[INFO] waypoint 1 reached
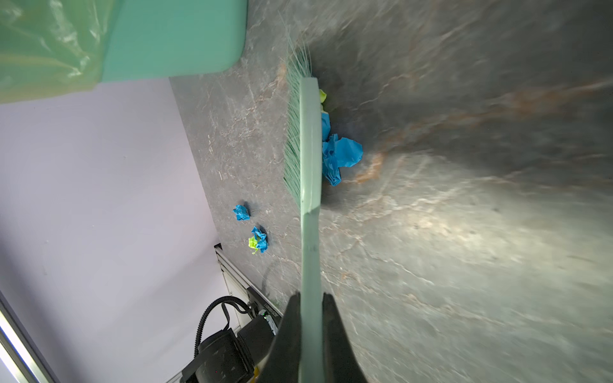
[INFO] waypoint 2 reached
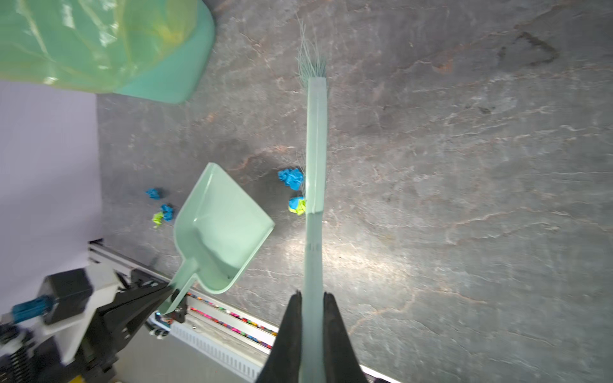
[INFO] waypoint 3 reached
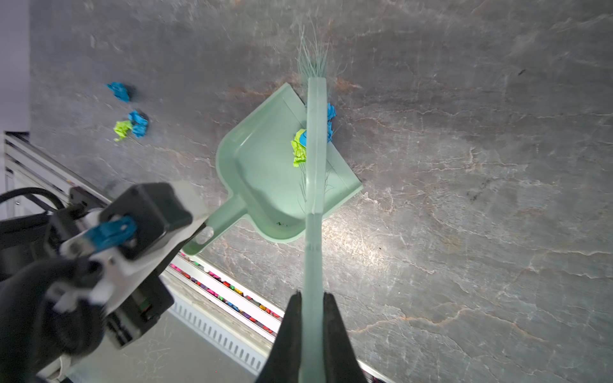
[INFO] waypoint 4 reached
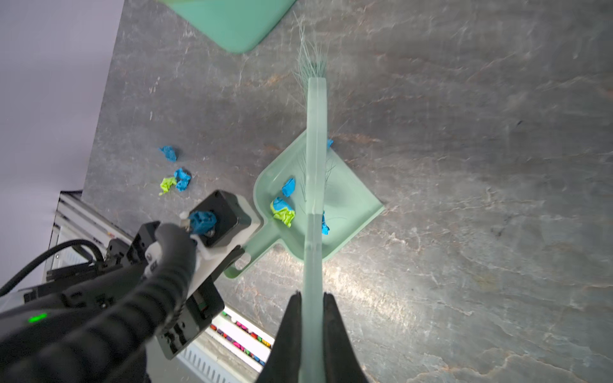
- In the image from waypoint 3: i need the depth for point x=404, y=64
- 0.222m
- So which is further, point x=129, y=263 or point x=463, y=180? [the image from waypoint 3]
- point x=463, y=180
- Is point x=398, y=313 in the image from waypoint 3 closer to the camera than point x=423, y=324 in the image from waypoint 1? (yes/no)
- no
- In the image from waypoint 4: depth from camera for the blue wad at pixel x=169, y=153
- 0.382m
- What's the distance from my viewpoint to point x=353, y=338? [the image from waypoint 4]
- 0.283m
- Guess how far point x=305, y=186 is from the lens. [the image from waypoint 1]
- 0.108m
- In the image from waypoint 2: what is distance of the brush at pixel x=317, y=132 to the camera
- 0.106m
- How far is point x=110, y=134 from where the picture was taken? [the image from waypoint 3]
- 0.367m
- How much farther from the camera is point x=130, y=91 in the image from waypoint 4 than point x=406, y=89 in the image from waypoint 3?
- 0.223m
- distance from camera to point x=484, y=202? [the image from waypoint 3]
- 0.220m
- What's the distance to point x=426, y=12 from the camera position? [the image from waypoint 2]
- 0.258m
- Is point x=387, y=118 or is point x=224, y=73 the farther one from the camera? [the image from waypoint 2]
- point x=224, y=73
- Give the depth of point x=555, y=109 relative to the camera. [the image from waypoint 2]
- 0.220m
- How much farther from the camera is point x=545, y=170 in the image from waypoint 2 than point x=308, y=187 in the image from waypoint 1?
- 0.119m
